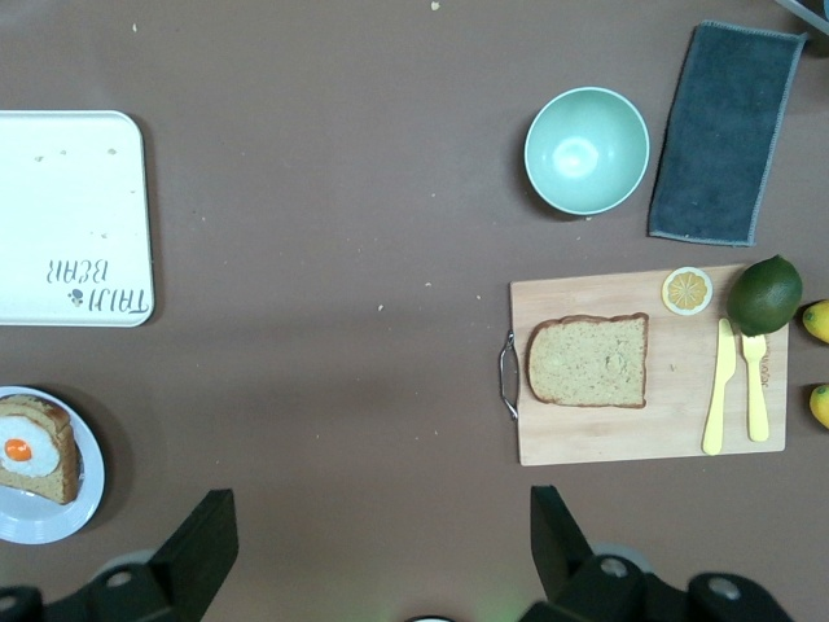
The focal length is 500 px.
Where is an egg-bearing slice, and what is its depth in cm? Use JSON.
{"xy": [30, 452], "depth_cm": 62.9}
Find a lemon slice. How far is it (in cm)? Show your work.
Pixel: (687, 288)
Edges: (662, 291), (713, 291)
Apparent size = 713 - 662 = 51 px
Real size ~ 6.0 cm
Distance from the camera = focal length * real size / apparent size = 500 * 6.0 / 51 = 58.8 cm
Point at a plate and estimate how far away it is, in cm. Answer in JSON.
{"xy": [33, 518], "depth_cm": 67.4}
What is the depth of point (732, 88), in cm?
56.4
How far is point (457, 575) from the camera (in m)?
0.682
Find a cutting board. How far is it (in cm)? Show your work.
Pixel: (557, 434)
Edges: (519, 371), (714, 361)
Apparent size = sqrt((714 - 519)**2 + (371 - 361)**2) = 195 px
Real size ~ 23.6 cm
Distance from the camera = focal length * real size / apparent size = 500 * 23.6 / 195 = 60.5 cm
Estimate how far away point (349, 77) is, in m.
0.589
